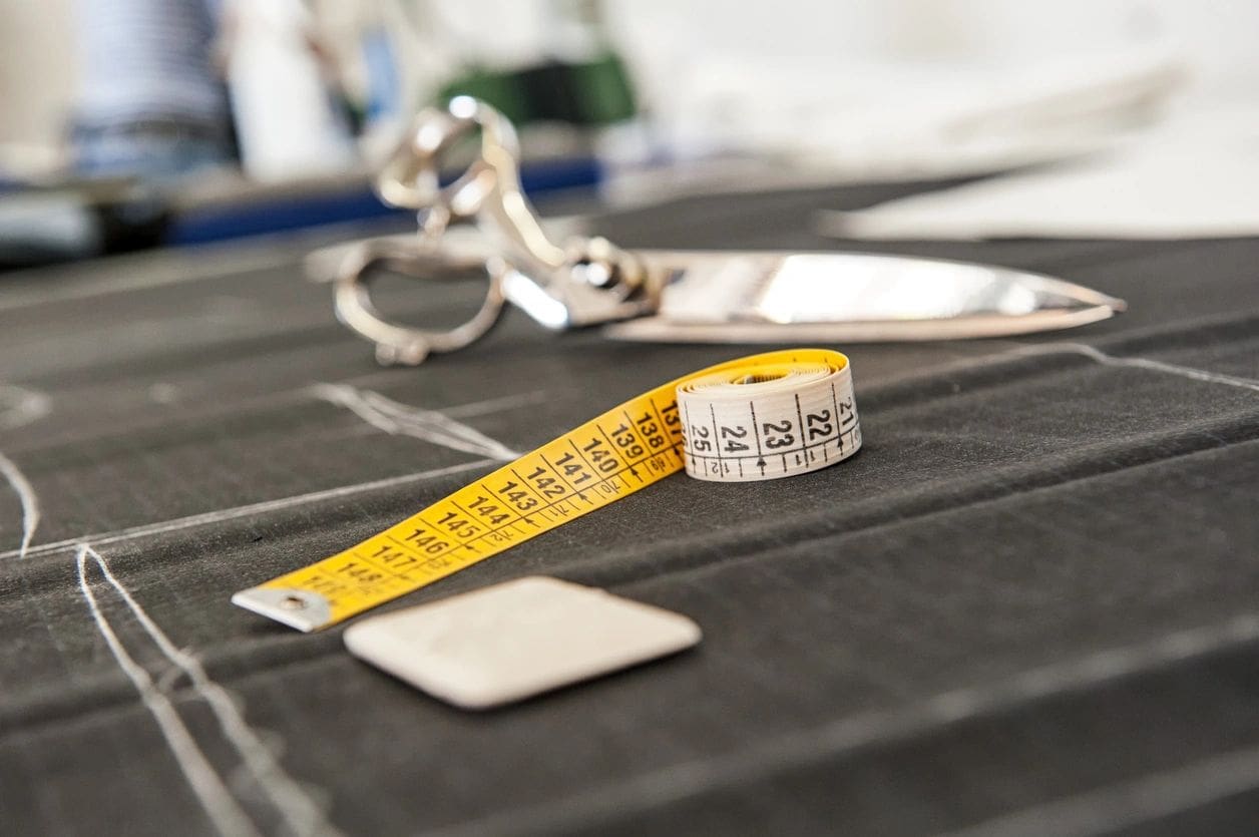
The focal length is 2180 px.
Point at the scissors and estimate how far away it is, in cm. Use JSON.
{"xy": [663, 279], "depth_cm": 62.5}
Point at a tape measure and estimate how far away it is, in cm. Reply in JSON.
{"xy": [594, 475], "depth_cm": 47.3}
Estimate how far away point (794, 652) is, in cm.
37.8
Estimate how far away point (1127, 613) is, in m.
0.373
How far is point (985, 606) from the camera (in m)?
0.381
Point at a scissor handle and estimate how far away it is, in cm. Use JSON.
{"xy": [507, 232], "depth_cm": 64.2}
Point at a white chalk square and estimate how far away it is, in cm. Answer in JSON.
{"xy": [516, 640], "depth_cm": 38.6}
